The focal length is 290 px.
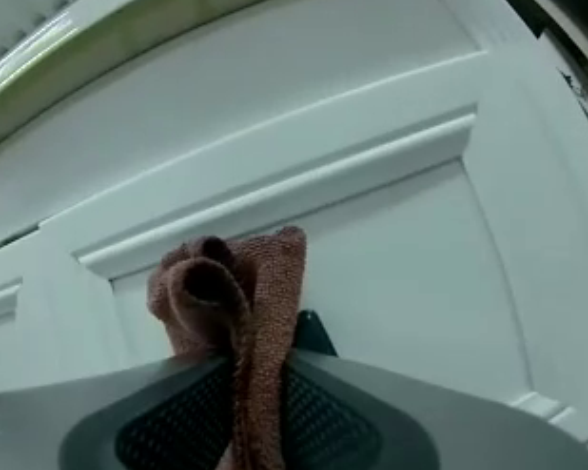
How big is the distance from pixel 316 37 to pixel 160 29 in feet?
0.34

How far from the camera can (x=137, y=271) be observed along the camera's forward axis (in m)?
0.14

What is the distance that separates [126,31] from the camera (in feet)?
0.47

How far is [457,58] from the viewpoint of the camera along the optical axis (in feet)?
0.43

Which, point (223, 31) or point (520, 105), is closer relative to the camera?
point (520, 105)

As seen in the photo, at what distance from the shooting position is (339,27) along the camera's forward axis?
148mm

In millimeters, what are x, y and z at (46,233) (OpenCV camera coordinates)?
(-158, 2, 146)

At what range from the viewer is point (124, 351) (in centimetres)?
13.7

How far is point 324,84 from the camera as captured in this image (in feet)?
0.47

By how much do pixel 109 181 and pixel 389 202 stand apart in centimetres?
15.9

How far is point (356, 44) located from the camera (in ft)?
0.48

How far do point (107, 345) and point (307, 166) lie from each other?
14.5 centimetres

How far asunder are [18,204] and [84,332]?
0.12 m

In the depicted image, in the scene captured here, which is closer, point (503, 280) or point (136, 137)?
point (503, 280)

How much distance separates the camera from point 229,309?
9.4cm

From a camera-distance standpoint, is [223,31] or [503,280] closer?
[503,280]

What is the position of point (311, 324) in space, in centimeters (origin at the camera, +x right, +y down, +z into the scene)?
(0.7, 3.6, 11.5)

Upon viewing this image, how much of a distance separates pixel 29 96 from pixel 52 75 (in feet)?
0.10

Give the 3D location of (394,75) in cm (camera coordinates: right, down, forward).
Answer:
(5.6, -8.5, 13.9)

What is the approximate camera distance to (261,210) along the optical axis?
5.32 inches
